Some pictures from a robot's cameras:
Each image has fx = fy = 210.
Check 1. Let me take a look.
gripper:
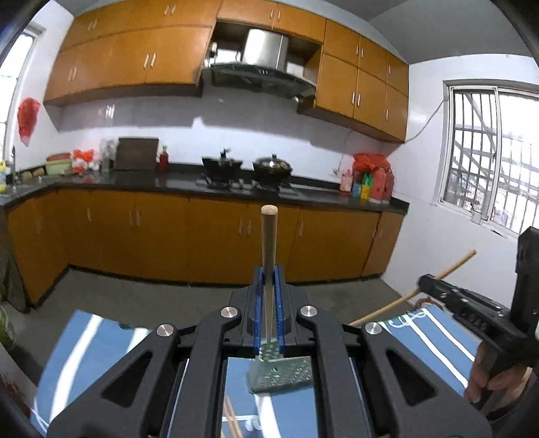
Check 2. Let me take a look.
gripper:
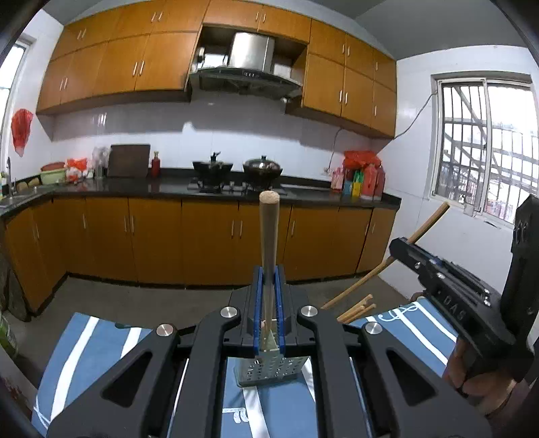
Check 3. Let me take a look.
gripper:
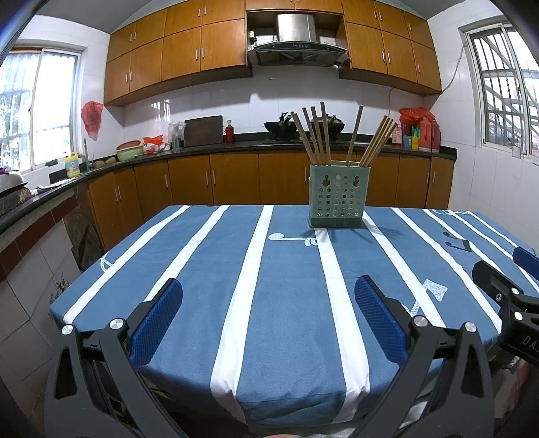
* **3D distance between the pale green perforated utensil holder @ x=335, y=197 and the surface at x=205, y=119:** 6 feet
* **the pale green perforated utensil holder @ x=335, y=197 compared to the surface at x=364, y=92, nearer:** the pale green perforated utensil holder @ x=335, y=197
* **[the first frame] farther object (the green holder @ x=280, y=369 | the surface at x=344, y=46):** the surface at x=344, y=46
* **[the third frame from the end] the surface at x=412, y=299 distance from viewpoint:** 5 feet
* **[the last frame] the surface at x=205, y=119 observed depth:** 6 feet
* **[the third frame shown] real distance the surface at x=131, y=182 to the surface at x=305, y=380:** 6 feet
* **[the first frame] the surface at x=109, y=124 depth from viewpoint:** 4 feet
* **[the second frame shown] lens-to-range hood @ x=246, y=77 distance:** 4 feet
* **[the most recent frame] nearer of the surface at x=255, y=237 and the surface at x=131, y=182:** the surface at x=255, y=237
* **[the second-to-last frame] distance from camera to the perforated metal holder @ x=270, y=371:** 1 foot
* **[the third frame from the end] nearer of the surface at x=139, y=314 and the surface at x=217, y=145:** the surface at x=139, y=314
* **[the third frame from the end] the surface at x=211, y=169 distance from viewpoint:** 5 feet
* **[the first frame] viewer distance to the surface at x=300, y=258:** 5 feet
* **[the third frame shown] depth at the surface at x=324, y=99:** 6 feet
